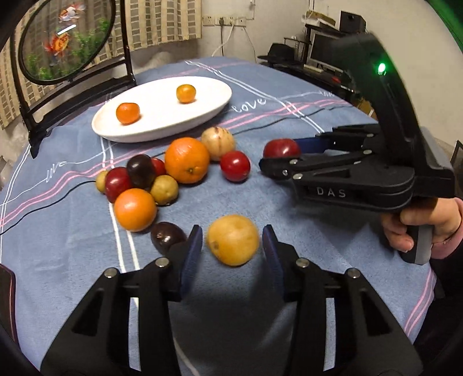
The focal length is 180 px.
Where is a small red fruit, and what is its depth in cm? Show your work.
Location: (235, 165)
Endpoints: (230, 151), (240, 181)
Size in the image = sqrt((240 - 230)**2 + (181 - 151)**2) = 32 px
True size ~ 3.1 cm
Depth = focal length * true size / size in the image = 180 * 3.1 / 32 = 17.4 cm
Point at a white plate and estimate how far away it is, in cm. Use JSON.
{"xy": [164, 116], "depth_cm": 27.0}
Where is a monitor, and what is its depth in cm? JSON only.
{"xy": [320, 47], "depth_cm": 100.9}
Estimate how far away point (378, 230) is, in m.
0.140
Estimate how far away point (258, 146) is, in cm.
22.1
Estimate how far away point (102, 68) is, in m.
0.298
